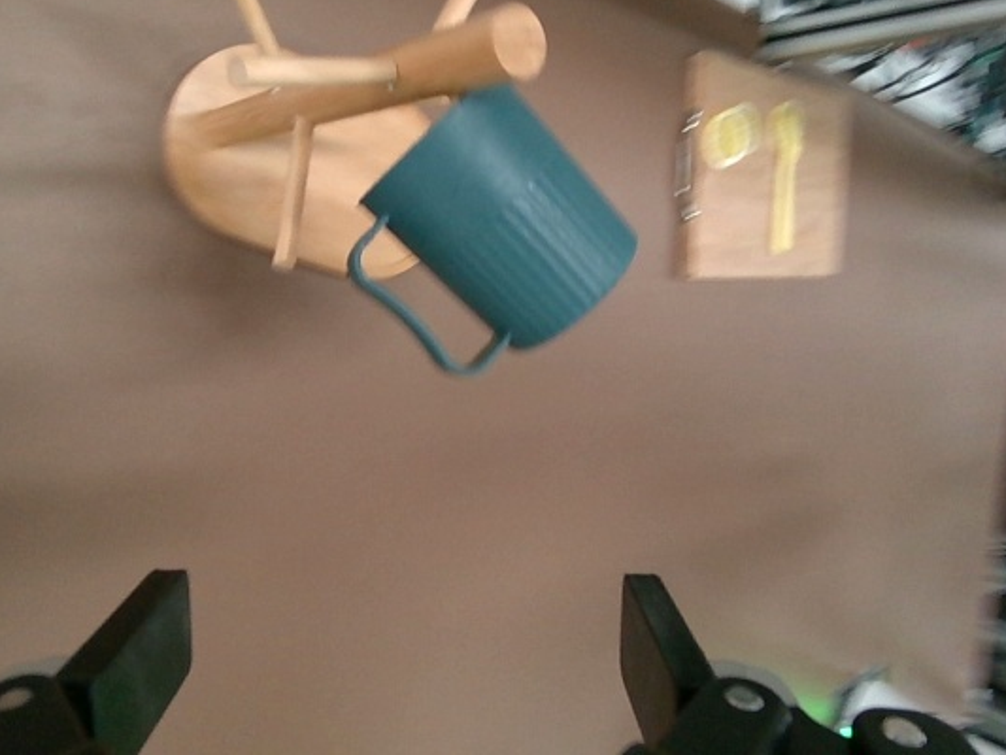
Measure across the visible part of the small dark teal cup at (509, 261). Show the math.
Physical size ≈ 9.6 cm
Edge pixels: (404, 156), (571, 323)
Size in pixels = √((571 − 404)² + (323 − 156)²) = 236 px
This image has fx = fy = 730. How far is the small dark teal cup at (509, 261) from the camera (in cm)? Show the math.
Depth = focal length × physical size ÷ size in pixels = 730 × 9.6 ÷ 236 = 29.7 cm
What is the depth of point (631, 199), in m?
0.731
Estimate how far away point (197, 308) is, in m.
0.481
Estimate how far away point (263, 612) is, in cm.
52.8
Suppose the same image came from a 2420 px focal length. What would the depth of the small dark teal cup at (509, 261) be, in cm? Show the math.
Depth = focal length × physical size ÷ size in pixels = 2420 × 9.6 ÷ 236 = 98.4 cm
